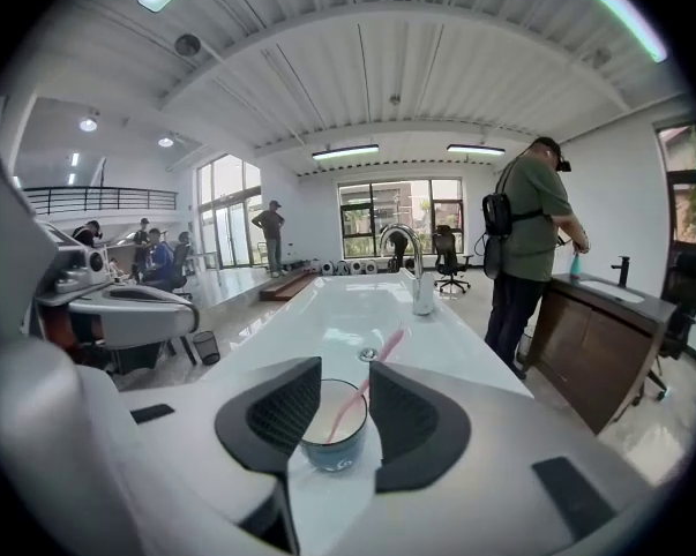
> quick q: the point at (456, 352) farther from cam than the point at (254, 309)? Reply YES or NO.
NO
> Range to the point at (226, 287)?
The camera is separated from the point at (226, 287) by 2.94 metres.
> Is it the case that the point at (239, 335) is closer to the camera than the point at (398, 145)? Reply YES or NO.
YES
> How far is the point at (239, 335) away from the point at (432, 212)?
Taking depth into account, the point at (239, 335) and the point at (432, 212) are 4.91 metres apart.
